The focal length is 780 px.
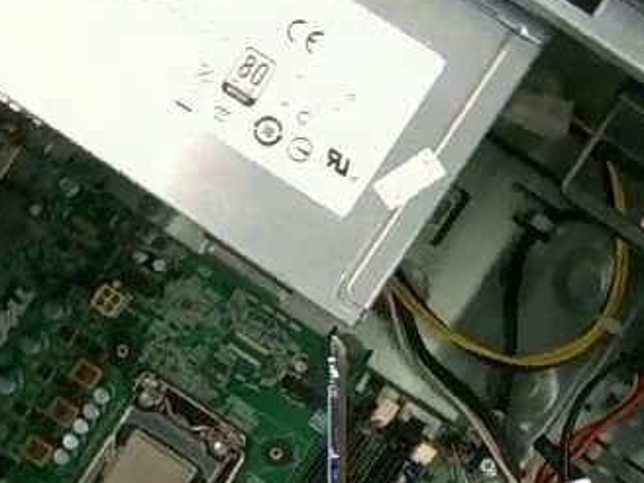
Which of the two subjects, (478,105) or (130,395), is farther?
(130,395)

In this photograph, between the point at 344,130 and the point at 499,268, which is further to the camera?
the point at 499,268

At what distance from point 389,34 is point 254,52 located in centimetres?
3.1

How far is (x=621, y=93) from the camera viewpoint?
18.2 cm

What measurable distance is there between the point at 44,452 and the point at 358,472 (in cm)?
12.5

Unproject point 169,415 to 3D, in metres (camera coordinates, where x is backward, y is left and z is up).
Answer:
(-0.306, 0.061, -0.070)

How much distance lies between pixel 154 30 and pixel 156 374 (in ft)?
0.554

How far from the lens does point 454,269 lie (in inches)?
12.96

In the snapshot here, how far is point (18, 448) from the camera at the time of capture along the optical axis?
30.7 cm

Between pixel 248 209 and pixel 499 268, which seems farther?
pixel 499 268

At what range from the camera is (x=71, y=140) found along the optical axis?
0.582 ft

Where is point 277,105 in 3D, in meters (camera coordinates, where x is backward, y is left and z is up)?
(-0.178, 0.010, 0.031)

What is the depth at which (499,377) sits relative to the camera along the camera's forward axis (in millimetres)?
326

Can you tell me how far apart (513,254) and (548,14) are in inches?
6.62

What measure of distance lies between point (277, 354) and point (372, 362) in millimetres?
40

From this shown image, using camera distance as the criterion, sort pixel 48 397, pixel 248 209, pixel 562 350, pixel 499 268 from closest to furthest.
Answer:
1. pixel 248 209
2. pixel 562 350
3. pixel 48 397
4. pixel 499 268

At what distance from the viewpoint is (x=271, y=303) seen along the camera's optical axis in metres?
0.317

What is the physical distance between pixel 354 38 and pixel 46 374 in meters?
0.202

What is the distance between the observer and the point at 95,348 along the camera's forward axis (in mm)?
311

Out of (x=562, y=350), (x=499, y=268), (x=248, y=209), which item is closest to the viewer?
(x=248, y=209)

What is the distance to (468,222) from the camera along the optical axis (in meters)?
0.331

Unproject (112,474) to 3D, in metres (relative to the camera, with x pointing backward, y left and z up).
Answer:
(-0.302, 0.083, -0.093)

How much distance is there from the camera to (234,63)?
179 millimetres
